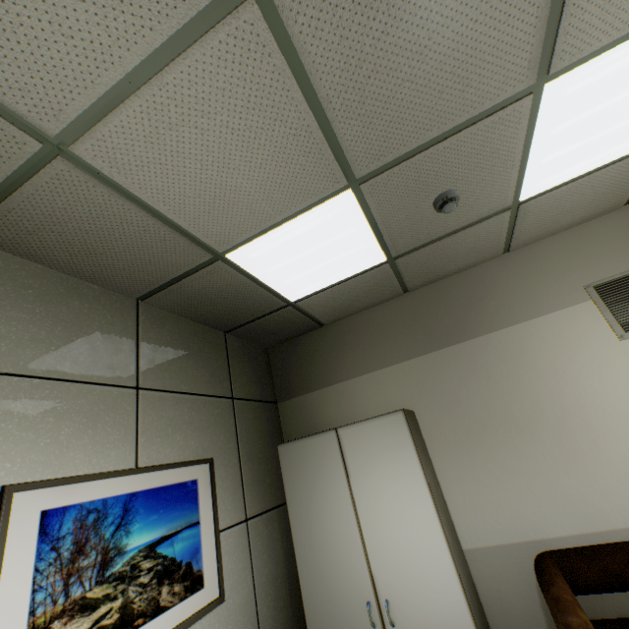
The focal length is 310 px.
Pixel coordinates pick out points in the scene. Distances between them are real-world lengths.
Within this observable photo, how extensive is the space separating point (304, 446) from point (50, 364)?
1.94 metres

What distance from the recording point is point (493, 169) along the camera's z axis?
6.57 ft

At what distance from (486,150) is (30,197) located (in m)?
2.41

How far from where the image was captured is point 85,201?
1561 mm

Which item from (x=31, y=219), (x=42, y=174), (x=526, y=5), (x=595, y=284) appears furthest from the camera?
(x=595, y=284)

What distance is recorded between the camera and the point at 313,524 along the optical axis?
8.38 feet

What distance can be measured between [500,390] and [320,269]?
75.4 inches

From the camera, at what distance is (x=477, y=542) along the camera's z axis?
2543mm

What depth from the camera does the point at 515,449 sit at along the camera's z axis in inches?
103

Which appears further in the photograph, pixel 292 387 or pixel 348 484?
pixel 292 387

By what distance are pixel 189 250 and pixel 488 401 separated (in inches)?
108

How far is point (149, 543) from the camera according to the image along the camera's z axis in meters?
1.82

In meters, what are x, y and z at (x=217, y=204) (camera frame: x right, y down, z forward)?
(-0.54, -0.61, 1.76)

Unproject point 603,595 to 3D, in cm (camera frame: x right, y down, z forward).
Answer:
(200, 194, 217)

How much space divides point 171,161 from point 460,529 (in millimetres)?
3331

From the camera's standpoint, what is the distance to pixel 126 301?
91.0 inches

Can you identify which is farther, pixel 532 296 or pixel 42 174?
pixel 532 296

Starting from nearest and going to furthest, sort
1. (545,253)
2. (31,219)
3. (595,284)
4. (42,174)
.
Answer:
(42,174) < (31,219) < (595,284) < (545,253)

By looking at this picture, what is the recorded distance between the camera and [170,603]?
1.80m

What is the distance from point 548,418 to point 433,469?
3.38ft

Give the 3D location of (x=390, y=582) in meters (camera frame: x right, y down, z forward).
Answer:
(0.54, 1.89, 2.22)

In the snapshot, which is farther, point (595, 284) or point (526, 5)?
point (595, 284)

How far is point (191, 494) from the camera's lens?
7.16 feet
